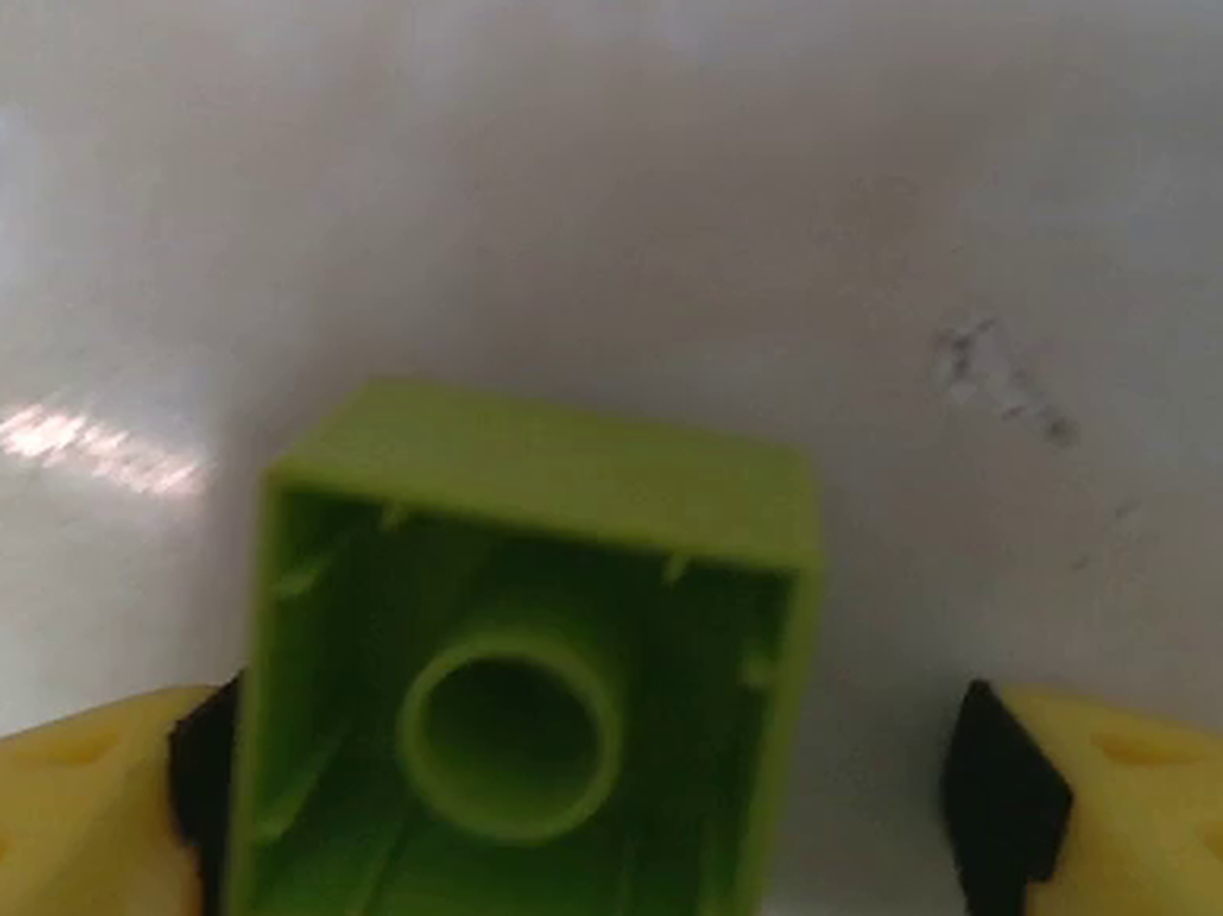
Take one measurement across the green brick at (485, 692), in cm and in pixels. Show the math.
True size: about 3.2 cm
Endpoints: (253, 652), (788, 746)
Size in pixels = sqrt((788 - 253)^2 + (746 - 652)^2) = 543 px
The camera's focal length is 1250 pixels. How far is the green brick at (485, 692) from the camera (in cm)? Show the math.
Depth = focal length * true size / size in pixels = 1250 * 3.2 / 543 = 7.4 cm
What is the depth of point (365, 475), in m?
0.074
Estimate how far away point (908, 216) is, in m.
0.086
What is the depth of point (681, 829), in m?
0.087
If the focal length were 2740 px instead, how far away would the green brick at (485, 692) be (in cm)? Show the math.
Depth = focal length * true size / size in pixels = 2740 * 3.2 / 543 = 16.1 cm
